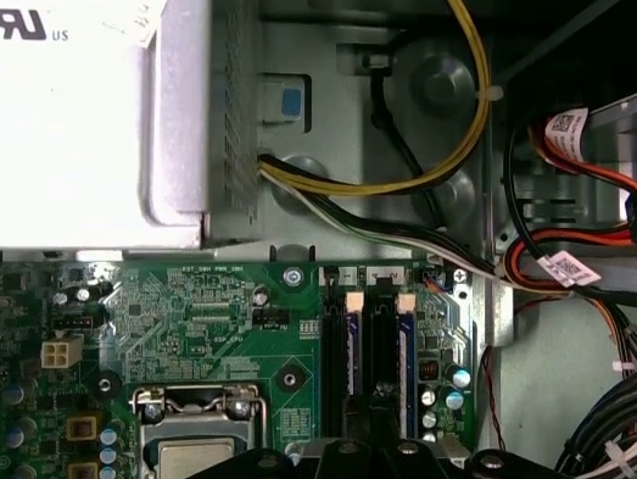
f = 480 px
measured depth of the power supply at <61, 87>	6.3 centimetres
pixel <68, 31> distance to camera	6.3 centimetres
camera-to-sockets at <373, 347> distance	19.9 centimetres
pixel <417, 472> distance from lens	10.1 centimetres
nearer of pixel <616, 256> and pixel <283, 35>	Pixel <616, 256>
